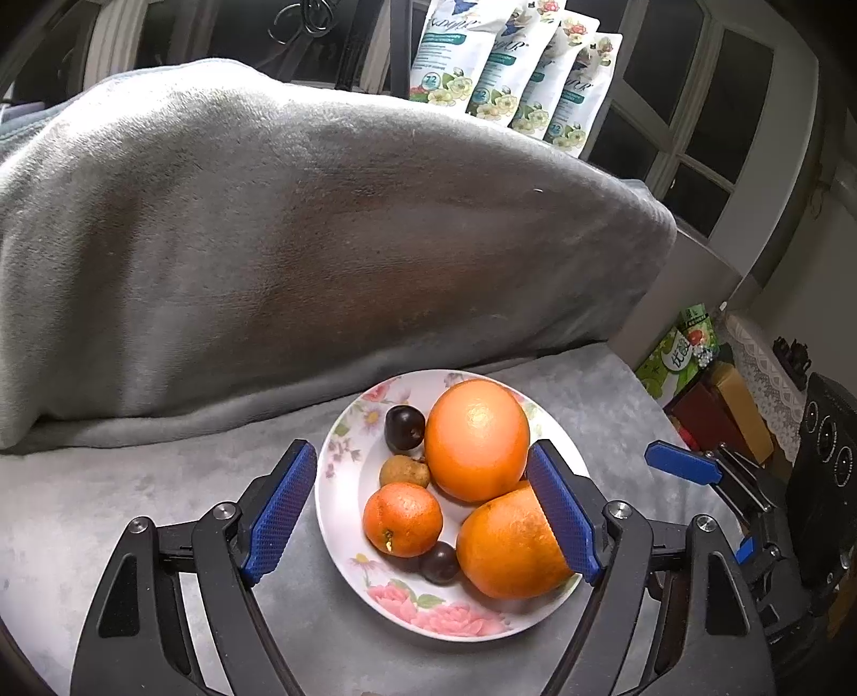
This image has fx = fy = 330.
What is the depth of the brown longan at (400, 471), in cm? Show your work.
Real size: about 2.8 cm
Endpoints: (380, 471), (429, 471)
Apparent size = 429 - 380 = 49 px
Distance = focal length * real size / apparent size = 330 * 2.8 / 49 = 18.9 cm
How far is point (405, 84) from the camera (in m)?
0.266
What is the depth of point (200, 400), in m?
0.181
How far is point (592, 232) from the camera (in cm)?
23.0
